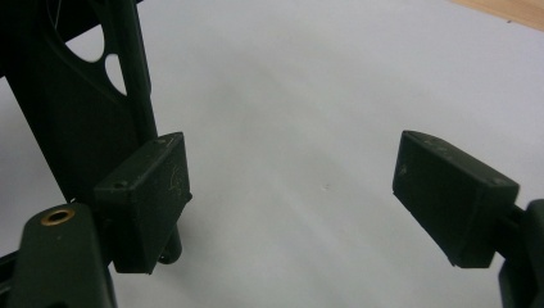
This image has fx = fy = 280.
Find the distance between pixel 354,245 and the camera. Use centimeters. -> 18.4 centimeters.
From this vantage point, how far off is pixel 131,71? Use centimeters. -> 10.3 centimeters.
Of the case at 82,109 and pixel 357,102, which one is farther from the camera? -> Pixel 357,102.
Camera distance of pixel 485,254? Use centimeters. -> 7.5 centimeters.
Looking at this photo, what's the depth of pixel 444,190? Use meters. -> 0.080 meters.
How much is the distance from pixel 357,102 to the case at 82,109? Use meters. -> 0.205 meters.
